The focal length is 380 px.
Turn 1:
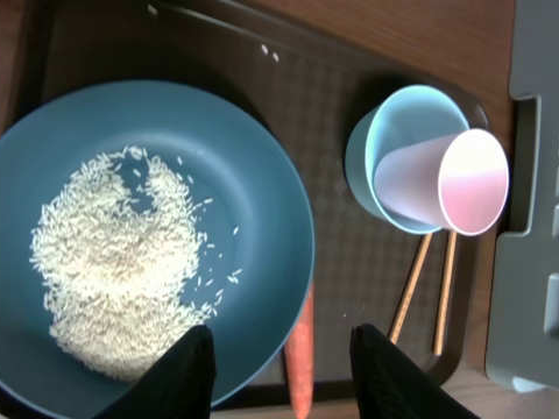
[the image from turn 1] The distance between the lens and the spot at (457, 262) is 386 millimetres.
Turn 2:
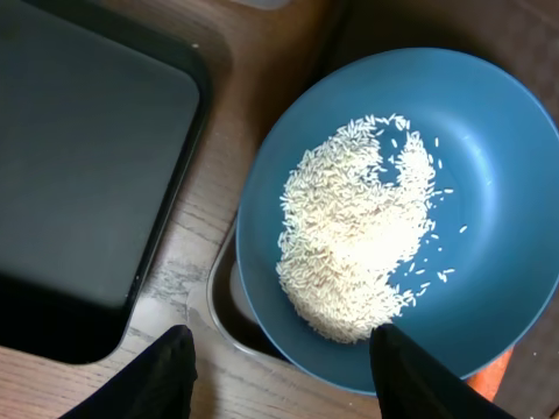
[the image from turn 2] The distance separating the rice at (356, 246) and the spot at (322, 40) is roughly 133 millimetres.
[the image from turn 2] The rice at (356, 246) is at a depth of 250 millimetres.
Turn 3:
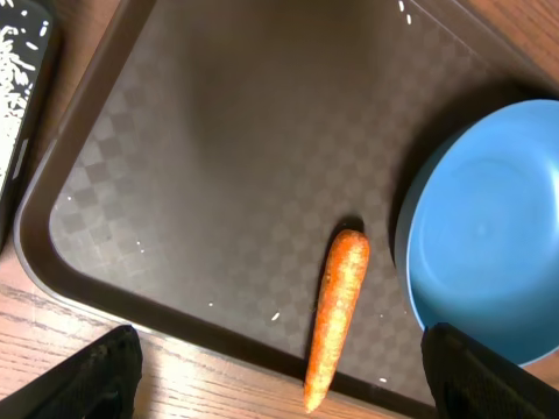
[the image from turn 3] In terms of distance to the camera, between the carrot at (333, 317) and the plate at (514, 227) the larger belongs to the plate.
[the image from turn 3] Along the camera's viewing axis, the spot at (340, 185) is 278 millimetres out.
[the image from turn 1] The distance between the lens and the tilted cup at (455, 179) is 302 millimetres.
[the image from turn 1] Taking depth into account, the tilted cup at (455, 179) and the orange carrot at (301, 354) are 183 millimetres apart.
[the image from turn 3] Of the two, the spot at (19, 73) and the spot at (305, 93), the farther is the spot at (305, 93).
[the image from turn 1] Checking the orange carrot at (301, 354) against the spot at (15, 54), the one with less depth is the spot at (15, 54).
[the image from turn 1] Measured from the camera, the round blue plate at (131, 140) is 247 millimetres away.
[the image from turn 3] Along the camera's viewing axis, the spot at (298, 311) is 288 millimetres out.
